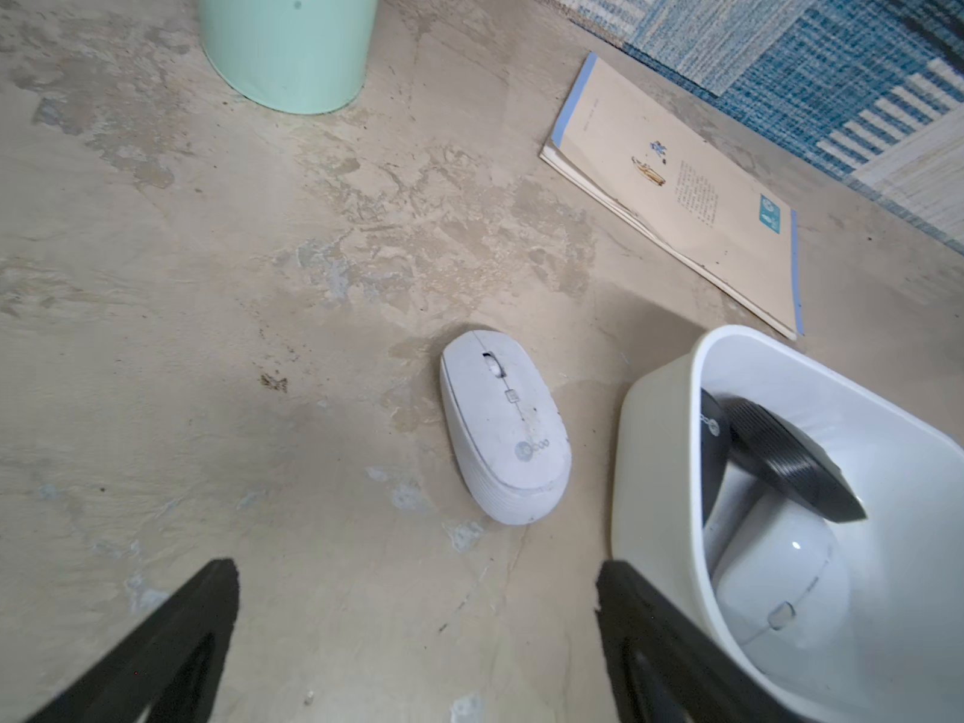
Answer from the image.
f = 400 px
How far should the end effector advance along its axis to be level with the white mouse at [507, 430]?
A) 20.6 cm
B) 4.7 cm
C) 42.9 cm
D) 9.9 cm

D

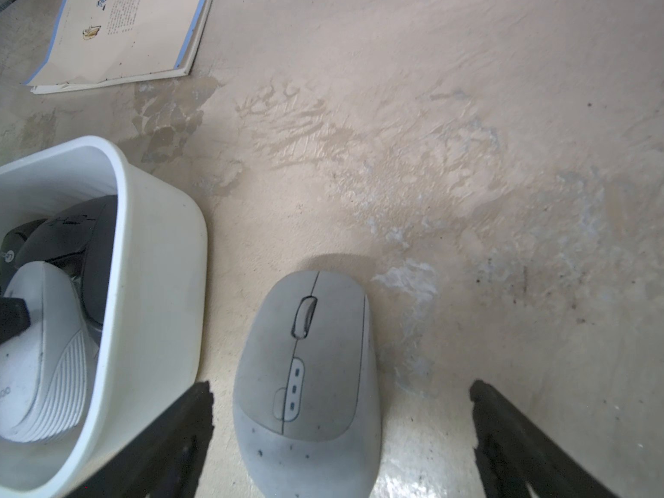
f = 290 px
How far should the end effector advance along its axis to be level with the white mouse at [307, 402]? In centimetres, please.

1.5 cm

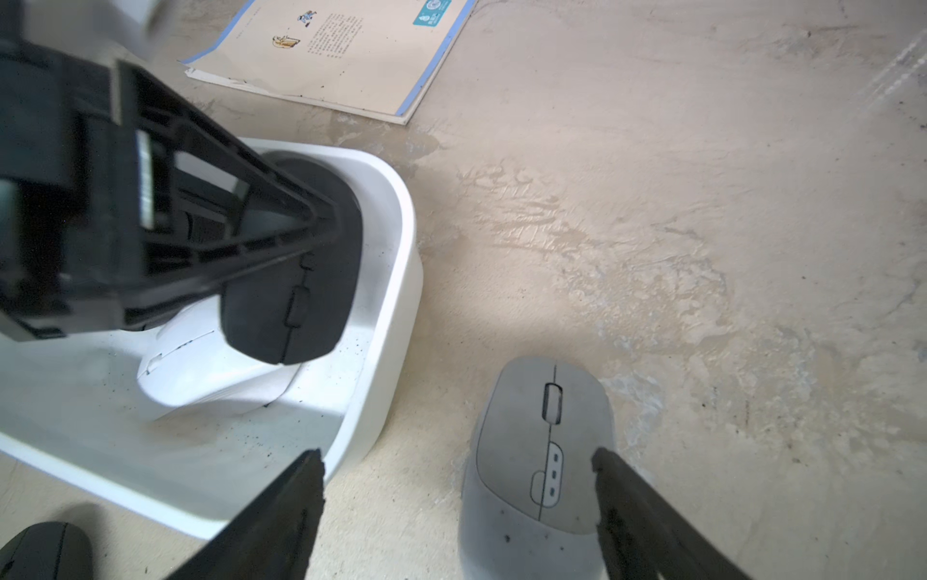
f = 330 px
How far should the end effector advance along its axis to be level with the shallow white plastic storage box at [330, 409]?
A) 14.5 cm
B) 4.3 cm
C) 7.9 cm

C

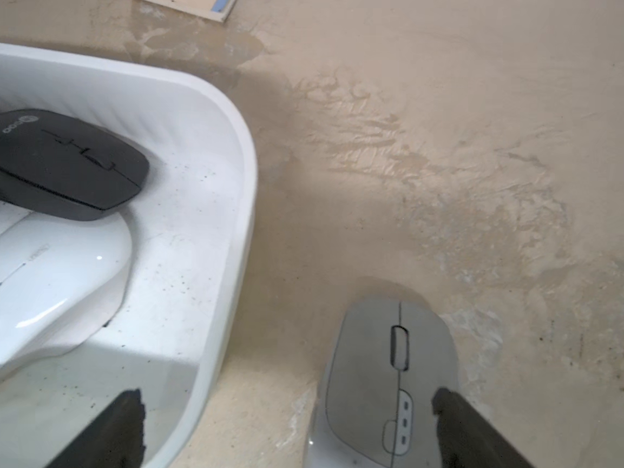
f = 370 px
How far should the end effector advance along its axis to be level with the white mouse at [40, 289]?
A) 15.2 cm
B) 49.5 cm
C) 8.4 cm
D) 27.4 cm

C

